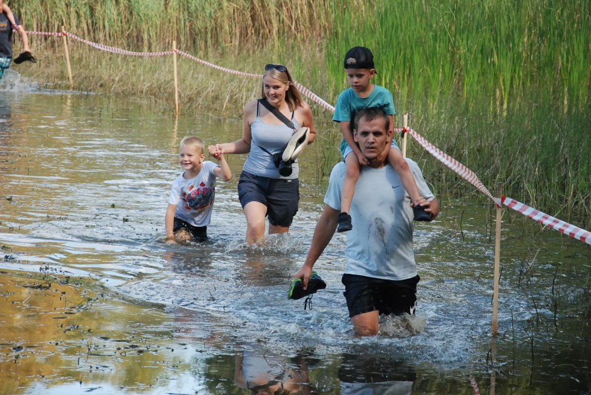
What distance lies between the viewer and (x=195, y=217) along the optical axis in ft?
51.1

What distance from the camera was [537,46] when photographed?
2364 centimetres

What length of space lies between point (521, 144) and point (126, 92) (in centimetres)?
1878

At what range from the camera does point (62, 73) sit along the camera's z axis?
42045 mm

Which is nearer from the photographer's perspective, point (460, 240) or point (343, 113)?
point (343, 113)

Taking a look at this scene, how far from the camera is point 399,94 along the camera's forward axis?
25.5m

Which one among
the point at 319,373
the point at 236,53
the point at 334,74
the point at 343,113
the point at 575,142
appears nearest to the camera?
the point at 319,373

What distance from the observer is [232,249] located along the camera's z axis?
49.8 ft

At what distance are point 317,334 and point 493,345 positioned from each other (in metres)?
1.13

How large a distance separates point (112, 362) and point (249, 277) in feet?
14.5

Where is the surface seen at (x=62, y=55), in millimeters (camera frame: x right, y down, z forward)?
(-6274, -3810, 44821)

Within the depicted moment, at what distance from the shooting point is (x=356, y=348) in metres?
10.0

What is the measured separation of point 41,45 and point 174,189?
31.5 meters

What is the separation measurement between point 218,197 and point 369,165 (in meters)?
9.53

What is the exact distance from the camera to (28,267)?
12.9m

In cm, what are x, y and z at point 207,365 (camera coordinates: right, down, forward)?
(-48, 93, 921)

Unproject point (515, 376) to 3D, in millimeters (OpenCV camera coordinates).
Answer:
(1222, 998, 9266)

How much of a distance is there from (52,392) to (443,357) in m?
2.66

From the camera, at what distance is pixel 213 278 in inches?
522

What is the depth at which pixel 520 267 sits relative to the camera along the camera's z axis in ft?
46.1

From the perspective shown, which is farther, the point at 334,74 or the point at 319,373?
the point at 334,74

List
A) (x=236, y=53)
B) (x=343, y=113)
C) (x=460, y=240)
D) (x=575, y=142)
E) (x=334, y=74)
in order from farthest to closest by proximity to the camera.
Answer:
(x=236, y=53) > (x=334, y=74) > (x=575, y=142) > (x=460, y=240) > (x=343, y=113)

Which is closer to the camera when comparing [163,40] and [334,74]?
[334,74]
